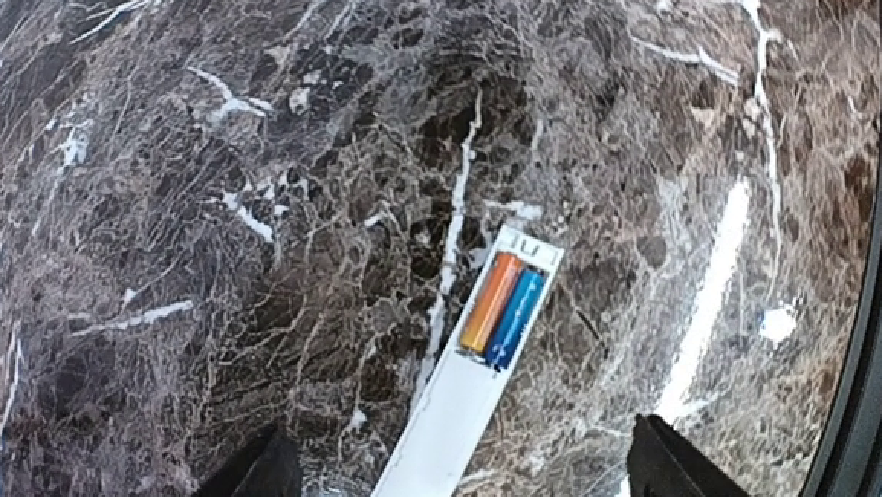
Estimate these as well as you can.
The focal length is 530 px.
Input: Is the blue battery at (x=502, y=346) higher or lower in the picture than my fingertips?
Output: higher
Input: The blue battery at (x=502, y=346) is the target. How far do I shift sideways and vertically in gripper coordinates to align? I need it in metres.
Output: 0.017 metres right, then 0.062 metres down
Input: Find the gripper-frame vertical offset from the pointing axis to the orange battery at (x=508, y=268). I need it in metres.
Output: 0.039 metres down
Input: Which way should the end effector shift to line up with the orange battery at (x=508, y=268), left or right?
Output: right
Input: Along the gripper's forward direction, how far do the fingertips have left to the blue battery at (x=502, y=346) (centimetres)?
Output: about 9.7 centimetres
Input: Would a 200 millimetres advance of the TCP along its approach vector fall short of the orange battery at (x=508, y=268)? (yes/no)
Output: no
